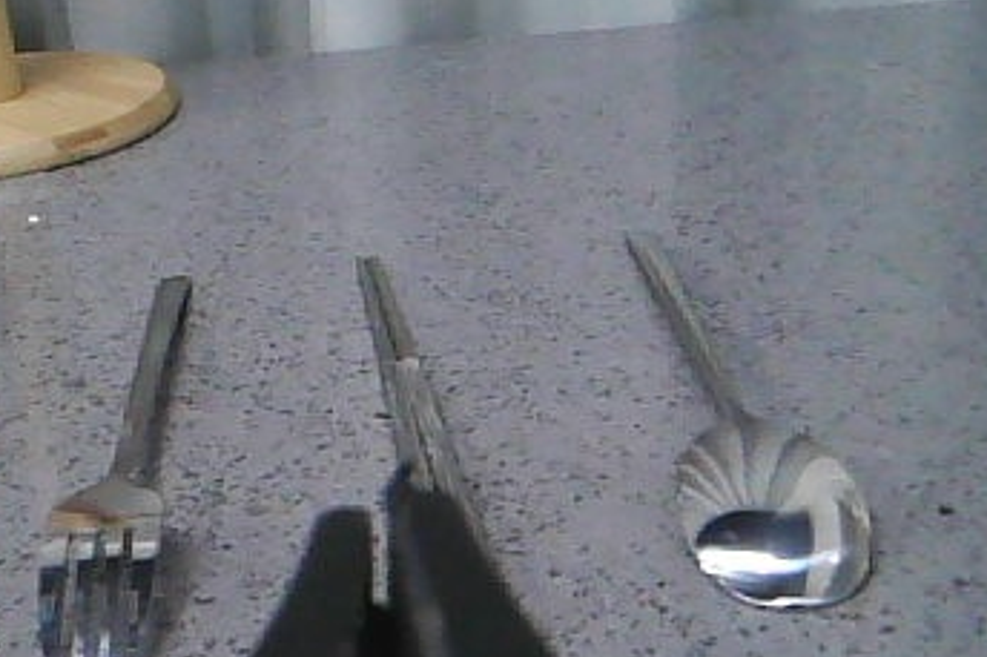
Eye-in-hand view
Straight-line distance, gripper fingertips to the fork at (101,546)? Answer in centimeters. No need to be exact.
18 centimeters

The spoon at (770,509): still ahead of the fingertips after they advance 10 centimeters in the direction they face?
yep

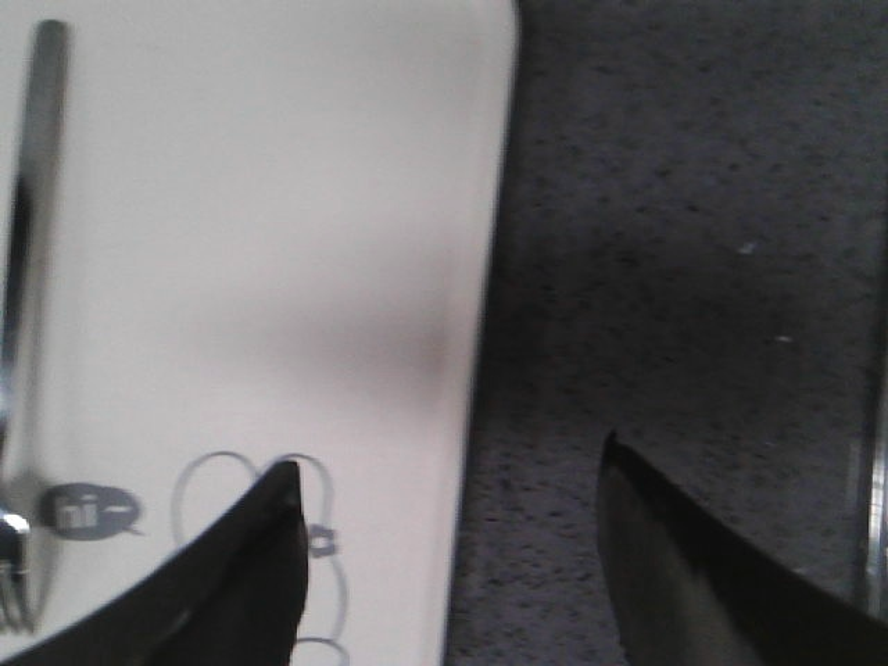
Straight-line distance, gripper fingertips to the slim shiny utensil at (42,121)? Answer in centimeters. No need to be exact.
17 centimeters

